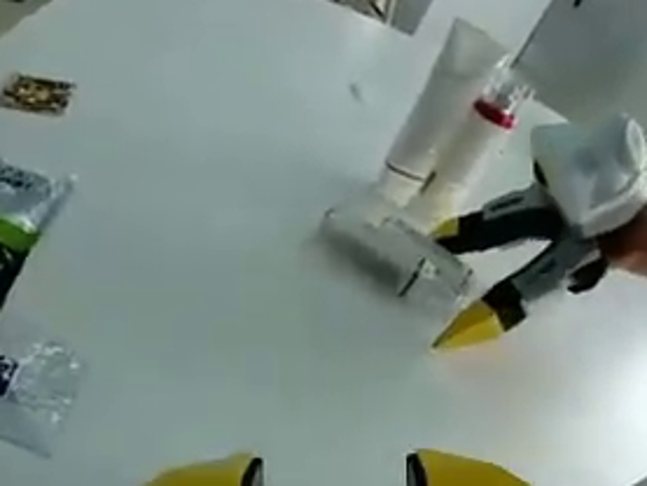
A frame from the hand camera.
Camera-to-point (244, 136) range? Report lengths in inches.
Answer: 17.7
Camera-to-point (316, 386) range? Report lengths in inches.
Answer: 11.0
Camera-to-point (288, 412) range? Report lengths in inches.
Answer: 10.1
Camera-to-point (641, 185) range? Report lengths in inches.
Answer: 10.9
